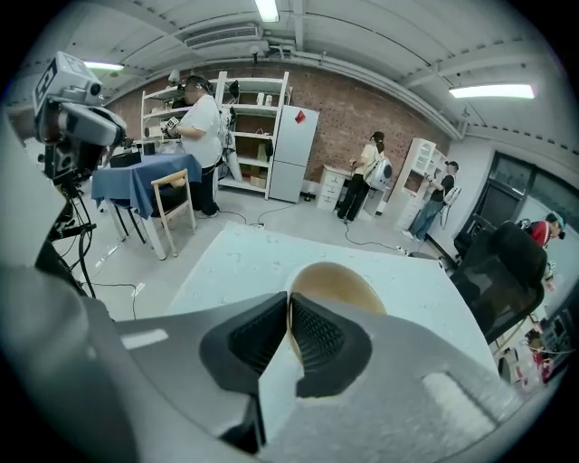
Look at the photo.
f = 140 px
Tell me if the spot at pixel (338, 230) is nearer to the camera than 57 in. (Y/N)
N.
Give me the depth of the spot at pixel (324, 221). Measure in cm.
208.3 cm.
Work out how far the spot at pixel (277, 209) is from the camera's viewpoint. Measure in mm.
2099 mm.
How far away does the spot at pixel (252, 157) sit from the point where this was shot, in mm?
2300 mm.
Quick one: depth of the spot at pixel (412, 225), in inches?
91.1 in.
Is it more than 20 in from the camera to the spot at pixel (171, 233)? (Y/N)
Y.
